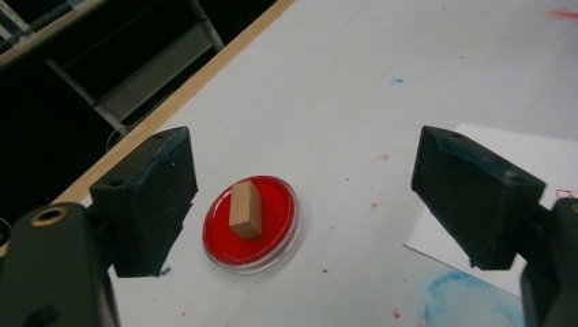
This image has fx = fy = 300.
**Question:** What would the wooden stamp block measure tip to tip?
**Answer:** 40 millimetres

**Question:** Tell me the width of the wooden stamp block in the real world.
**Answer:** 23 millimetres

